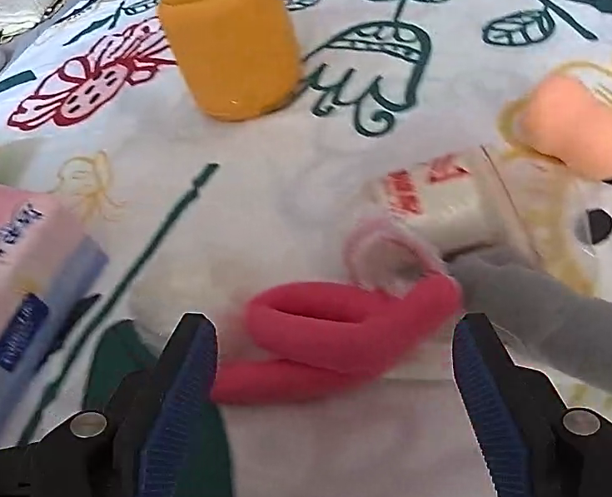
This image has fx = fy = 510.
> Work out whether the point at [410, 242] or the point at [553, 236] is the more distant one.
the point at [553, 236]
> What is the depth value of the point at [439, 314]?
14.9 centimeters
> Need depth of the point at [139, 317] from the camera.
22.3 centimeters
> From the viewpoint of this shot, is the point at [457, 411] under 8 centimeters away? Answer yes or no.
no
